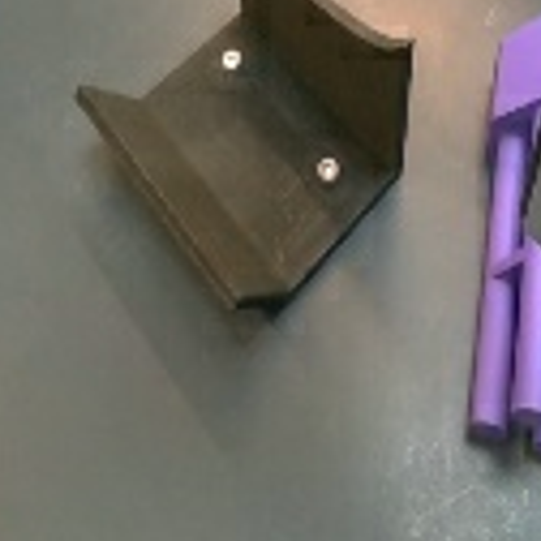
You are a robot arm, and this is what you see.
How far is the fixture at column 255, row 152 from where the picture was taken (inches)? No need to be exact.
13
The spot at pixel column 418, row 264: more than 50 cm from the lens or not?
no
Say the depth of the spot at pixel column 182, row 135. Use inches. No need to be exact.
14
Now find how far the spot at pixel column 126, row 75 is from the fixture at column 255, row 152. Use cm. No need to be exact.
9
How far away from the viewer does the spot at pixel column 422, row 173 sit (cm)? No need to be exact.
33
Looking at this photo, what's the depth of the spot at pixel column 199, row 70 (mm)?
364
